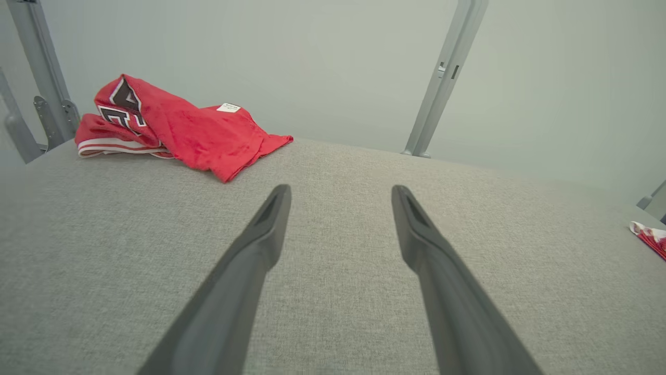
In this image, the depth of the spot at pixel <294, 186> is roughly 12.1in.
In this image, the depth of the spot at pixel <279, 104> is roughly 27.4in.
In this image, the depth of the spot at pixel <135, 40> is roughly 23.4in.
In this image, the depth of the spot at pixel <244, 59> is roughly 24.9in.
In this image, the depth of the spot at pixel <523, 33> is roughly 24.5in.
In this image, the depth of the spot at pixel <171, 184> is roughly 10.8in.
